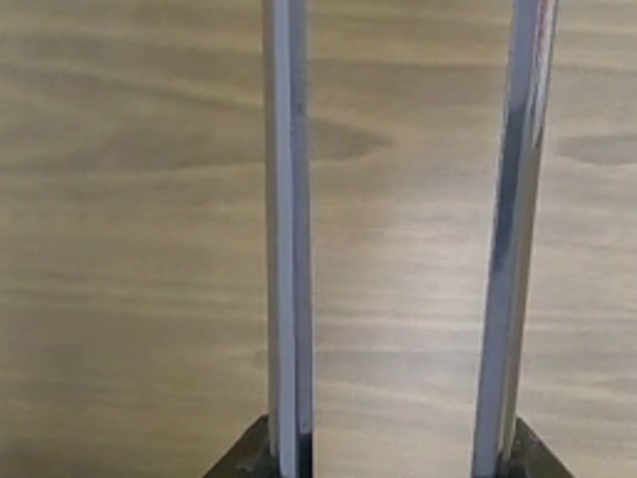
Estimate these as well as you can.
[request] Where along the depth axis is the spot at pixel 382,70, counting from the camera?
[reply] 0.281 metres
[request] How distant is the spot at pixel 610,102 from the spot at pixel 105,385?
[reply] 0.180 metres
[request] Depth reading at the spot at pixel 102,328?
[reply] 0.310 metres
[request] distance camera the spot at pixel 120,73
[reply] 0.287 metres
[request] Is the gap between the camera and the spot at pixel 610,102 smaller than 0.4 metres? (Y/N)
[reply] Y
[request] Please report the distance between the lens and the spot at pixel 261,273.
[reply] 0.301 metres
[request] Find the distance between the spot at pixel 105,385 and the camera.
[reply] 0.315 metres
